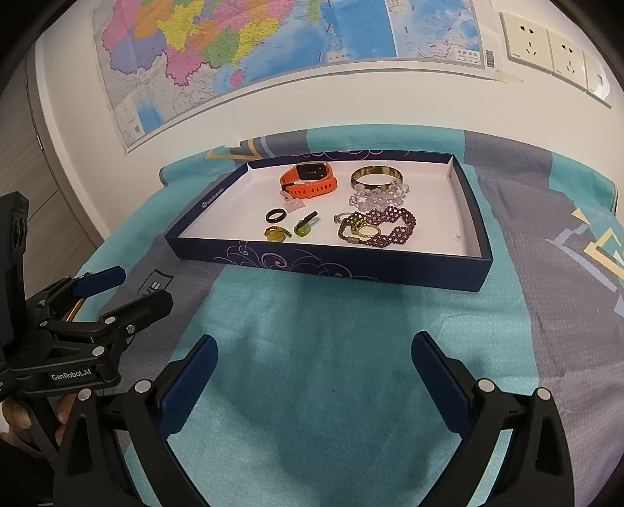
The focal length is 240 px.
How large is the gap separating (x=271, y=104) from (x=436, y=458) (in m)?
0.487

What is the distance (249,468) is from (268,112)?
47.5 cm

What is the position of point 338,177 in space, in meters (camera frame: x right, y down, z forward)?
(0.032, -0.117, 0.286)

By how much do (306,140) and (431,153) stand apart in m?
0.210

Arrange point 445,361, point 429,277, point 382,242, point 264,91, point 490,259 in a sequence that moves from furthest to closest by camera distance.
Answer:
point 264,91
point 382,242
point 429,277
point 490,259
point 445,361

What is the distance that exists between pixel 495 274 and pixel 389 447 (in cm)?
14.1

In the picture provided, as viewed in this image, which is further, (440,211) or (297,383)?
(440,211)

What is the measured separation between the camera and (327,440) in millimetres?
100

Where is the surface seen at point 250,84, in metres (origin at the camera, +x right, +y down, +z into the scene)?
(-0.112, -0.330, 0.321)

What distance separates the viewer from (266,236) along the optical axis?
0.216 m

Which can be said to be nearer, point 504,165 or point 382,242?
point 382,242

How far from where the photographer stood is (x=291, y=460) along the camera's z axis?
0.095 m

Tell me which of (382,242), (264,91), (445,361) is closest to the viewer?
(445,361)

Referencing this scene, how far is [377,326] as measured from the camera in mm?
142

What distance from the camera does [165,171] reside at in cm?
50.4

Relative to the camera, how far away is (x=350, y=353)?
13.4cm

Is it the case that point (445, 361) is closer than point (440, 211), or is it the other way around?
point (445, 361)

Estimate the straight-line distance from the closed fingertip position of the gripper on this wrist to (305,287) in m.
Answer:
0.053

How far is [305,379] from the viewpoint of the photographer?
12.8 cm

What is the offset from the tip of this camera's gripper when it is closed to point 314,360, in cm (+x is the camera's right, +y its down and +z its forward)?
(0.0, 1.7, 0.6)

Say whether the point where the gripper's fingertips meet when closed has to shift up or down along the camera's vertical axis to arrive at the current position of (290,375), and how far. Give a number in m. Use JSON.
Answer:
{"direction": "down", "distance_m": 0.026}

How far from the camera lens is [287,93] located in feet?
1.056

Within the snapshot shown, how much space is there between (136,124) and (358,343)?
2.489ft

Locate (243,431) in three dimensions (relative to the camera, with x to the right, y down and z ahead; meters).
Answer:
(-0.040, 0.092, 0.110)

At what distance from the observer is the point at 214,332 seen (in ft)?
0.541

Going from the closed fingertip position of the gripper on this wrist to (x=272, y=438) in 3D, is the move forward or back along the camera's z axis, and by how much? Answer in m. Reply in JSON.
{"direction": "back", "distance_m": 0.024}

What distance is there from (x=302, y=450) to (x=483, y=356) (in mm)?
114
